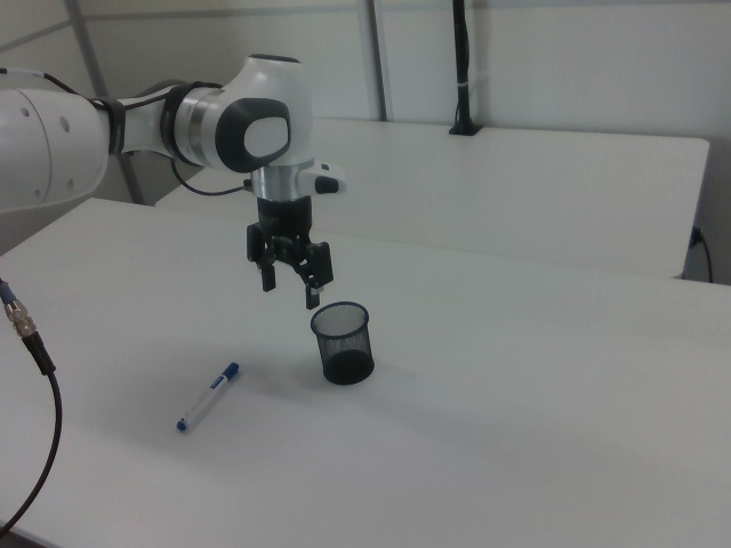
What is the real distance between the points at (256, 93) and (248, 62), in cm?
5.3
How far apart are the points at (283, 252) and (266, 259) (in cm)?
4.7
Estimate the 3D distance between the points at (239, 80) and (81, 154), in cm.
25.4
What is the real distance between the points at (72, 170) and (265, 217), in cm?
33.2
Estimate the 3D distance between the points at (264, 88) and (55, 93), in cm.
25.6
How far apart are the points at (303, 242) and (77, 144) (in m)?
0.38
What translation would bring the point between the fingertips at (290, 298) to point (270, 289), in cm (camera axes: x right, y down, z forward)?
-3.4, -1.3, 2.3
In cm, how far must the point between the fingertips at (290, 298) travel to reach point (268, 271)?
5.4
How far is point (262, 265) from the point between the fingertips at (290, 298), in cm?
6.5
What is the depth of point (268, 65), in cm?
84.3
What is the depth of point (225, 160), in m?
0.81
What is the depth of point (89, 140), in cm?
64.7
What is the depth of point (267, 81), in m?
0.84
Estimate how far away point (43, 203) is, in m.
0.65
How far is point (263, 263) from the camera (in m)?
1.02
